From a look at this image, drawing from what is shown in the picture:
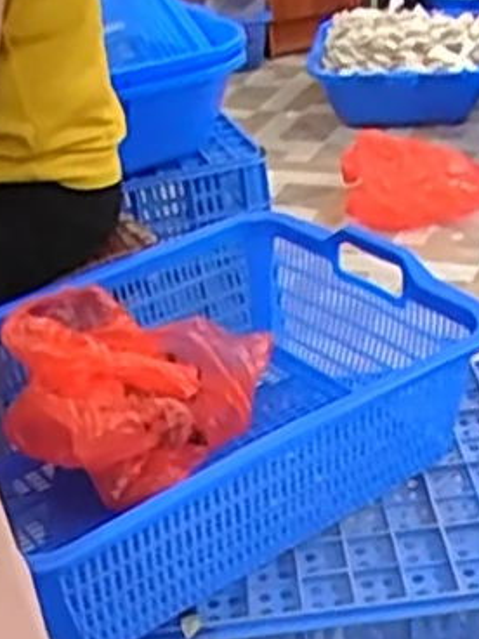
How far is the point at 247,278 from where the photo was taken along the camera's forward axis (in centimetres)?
123.9

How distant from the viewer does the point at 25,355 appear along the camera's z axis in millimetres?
1043

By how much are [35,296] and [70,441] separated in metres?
0.238

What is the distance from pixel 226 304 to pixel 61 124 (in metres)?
0.269

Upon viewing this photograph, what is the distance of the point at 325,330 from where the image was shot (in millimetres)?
1215

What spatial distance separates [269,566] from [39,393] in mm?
279

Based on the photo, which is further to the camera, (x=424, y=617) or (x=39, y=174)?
(x=39, y=174)

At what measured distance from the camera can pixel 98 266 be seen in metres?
1.170

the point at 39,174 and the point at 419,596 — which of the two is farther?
the point at 39,174

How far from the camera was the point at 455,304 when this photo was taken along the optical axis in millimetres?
1020

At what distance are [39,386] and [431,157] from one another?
167.7cm

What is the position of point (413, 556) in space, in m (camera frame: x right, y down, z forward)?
(0.163, 0.221, 0.980)

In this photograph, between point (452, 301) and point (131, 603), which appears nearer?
point (131, 603)

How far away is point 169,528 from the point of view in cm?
85.1

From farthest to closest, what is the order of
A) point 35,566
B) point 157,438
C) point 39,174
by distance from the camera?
1. point 39,174
2. point 157,438
3. point 35,566

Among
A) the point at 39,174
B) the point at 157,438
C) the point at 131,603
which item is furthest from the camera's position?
the point at 39,174

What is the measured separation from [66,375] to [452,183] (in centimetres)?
158.5

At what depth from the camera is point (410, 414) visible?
0.994 m

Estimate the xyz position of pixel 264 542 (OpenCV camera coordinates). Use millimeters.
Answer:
(22, 199, 946)

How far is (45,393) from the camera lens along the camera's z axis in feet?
3.362

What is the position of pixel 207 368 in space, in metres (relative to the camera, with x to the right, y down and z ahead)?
(-0.032, 0.049, 1.062)

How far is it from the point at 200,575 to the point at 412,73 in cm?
210.4

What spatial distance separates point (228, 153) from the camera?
189.1cm
